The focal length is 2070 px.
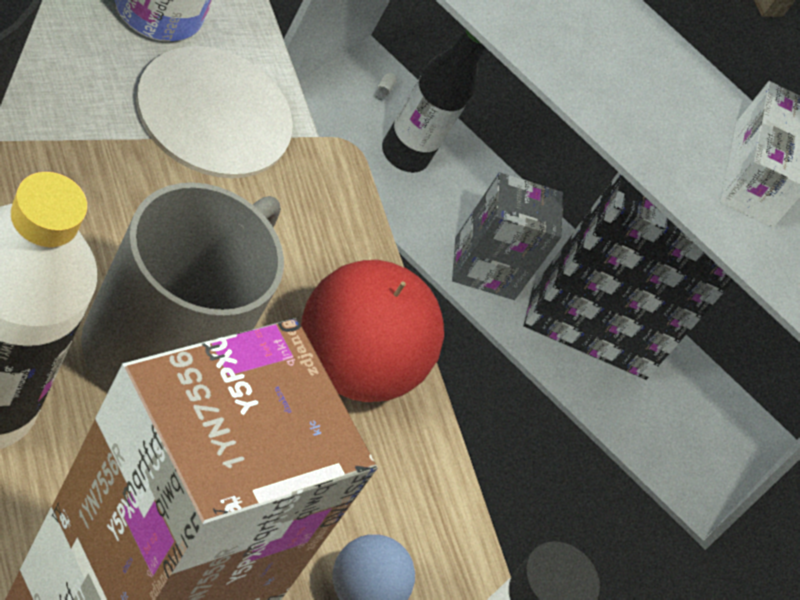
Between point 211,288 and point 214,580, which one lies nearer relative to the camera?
point 214,580

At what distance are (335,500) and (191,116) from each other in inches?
15.17

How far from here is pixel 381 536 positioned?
0.995 meters

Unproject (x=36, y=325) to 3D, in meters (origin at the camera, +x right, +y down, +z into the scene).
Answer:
(-0.157, 0.011, 0.896)

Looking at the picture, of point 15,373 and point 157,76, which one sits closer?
point 15,373

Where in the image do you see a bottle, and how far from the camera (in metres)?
[39, 293], 0.890 metres

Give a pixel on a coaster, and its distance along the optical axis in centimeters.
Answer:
[214, 112], 114.6 centimeters

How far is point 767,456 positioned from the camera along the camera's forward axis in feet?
7.676

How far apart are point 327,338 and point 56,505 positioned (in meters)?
0.211

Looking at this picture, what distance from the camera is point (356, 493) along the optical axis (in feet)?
2.670

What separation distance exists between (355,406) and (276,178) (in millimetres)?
146

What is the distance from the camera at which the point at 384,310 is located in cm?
103.1

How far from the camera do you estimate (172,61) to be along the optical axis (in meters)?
1.155

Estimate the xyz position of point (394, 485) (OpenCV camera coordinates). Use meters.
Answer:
(-0.003, 0.094, 1.057)

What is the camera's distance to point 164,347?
0.981 m

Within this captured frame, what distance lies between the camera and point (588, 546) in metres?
2.188

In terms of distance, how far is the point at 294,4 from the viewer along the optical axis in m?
2.473

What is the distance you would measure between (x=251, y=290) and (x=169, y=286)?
2.36 inches

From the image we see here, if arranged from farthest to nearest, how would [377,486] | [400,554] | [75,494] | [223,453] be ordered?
[377,486] > [400,554] > [75,494] > [223,453]
